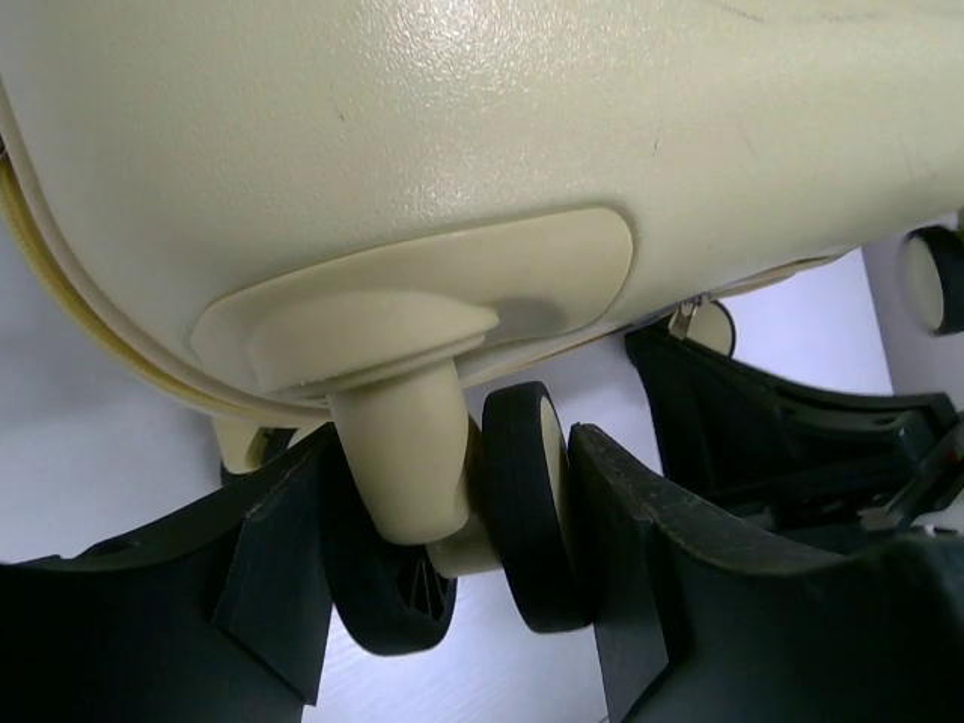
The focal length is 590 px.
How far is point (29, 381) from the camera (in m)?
0.229
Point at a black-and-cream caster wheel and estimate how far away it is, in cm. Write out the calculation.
Pixel: (530, 520)
Edge pixels: (507, 387), (544, 633)
Apparent span = √((544 − 507)² + (633 − 387)²) = 249 px
Physical span ≈ 5.0 cm
Depth = focal length × physical span ÷ apparent span = 590 × 5.0 ÷ 249 = 11.8 cm
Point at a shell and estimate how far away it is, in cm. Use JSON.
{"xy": [454, 136], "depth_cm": 8.1}
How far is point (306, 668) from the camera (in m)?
0.103
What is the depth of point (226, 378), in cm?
10.0
